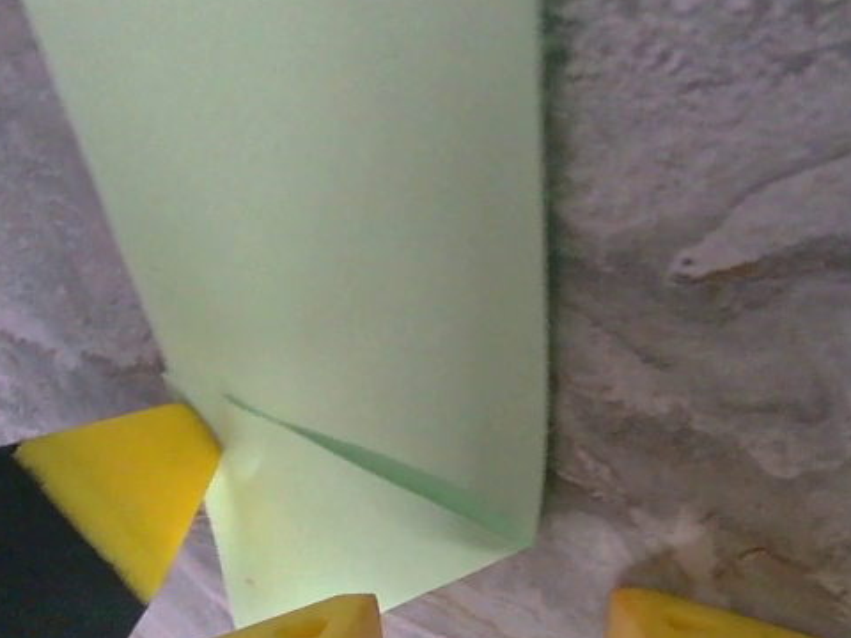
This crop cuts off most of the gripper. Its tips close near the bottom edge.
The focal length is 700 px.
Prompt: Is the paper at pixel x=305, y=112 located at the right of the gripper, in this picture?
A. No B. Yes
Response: A

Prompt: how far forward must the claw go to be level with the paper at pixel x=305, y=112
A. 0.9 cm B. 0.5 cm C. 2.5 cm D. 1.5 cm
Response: C

